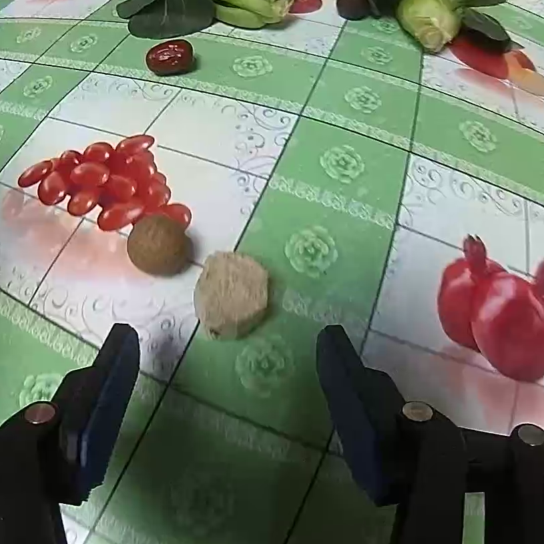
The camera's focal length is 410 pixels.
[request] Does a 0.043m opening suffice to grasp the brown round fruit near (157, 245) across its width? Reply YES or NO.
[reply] YES
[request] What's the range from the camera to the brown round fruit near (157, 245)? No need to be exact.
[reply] 0.14m
